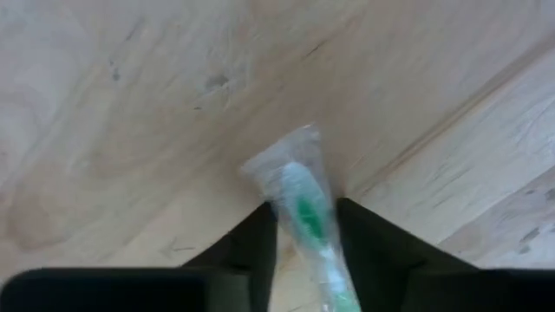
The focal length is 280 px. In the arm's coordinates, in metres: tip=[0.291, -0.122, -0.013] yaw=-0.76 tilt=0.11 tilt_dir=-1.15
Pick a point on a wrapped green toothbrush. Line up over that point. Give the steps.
Wrapped green toothbrush: at (303, 204)
Where the gripper would land: (305, 207)
Gap right in the image ~ -0.003 m
Gap up in the image ~ 0.009 m
Image right, in the arm's axes = (cos(yaw), sin(yaw)) = (cos(-0.76), sin(-0.76)) = (0.725, -0.689)
Image up, in the arm's axes = (-sin(yaw), cos(yaw)) = (0.689, 0.725)
Move = gap right * image right + gap up * image up = -0.003 * (0.725, -0.689) + 0.009 * (0.689, 0.725) = (0.004, 0.009) m
New position = tip + move = (0.291, -0.122) + (0.004, 0.009) = (0.295, -0.113) m
Length of the move = sqrt(0.004**2 + 0.009**2) = 0.010 m
Lined up to begin with (within 0.02 m)? 0.010 < 0.02, so yes
